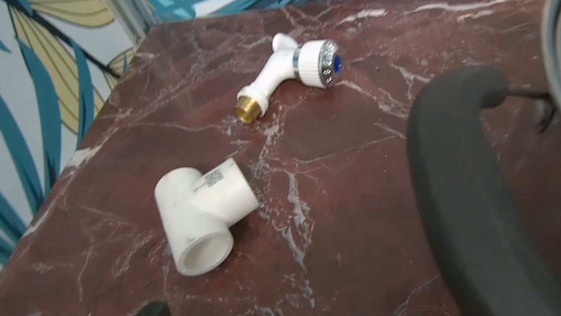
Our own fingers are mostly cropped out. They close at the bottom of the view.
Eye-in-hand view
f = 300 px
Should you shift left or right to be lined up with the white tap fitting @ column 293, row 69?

left

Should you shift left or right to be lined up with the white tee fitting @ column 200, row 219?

left

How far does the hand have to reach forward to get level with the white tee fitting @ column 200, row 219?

8.1cm

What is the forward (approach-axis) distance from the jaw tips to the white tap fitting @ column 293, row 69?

21.1cm

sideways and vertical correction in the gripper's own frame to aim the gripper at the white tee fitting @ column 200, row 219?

6.9cm left, then 3.4cm down

